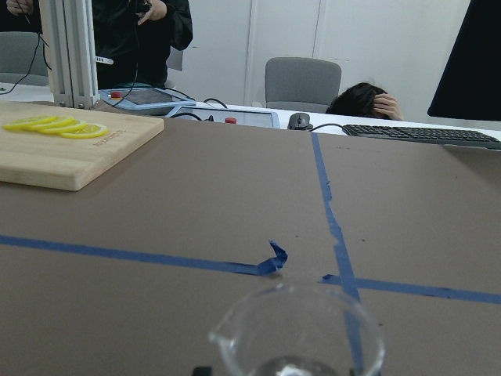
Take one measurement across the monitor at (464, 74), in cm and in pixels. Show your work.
Physical size ≈ 17.2 cm
Edge pixels: (464, 19), (464, 118)
Size in pixels = 118 - 19 = 99 px
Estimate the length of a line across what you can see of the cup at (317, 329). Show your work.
Physical size ≈ 9.5 cm
Edge pixels: (214, 329), (378, 329)
Size in pixels = 378 - 214 = 164 px
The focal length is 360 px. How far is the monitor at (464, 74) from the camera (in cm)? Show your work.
Distance from the camera = focal length * physical size / size in pixels = 360 * 17.2 / 99 = 62.5 cm
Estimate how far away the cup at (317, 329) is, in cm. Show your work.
Distance from the camera = focal length * physical size / size in pixels = 360 * 9.5 / 164 = 20.9 cm
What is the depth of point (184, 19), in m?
1.555
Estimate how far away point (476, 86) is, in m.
0.629
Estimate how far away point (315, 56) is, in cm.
235.4
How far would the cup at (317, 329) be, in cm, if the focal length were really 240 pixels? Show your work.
Distance from the camera = focal length * physical size / size in pixels = 240 * 9.5 / 164 = 13.9 cm
